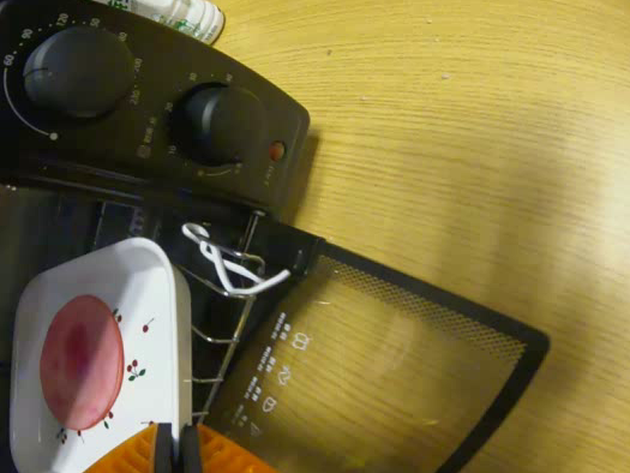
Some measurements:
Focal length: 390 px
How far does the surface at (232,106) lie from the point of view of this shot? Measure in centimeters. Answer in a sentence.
It's roughly 14.5 centimetres from the lens.
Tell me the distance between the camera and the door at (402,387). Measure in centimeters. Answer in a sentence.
It's 17.8 centimetres away.
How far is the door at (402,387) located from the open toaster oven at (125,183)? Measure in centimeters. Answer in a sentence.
I'd say 16.3 centimetres.
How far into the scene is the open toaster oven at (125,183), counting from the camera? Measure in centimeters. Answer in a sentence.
It's roughly 13.5 centimetres from the lens.
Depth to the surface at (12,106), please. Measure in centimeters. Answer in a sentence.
I'd estimate 9.0 centimetres.
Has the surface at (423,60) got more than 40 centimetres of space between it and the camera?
No.
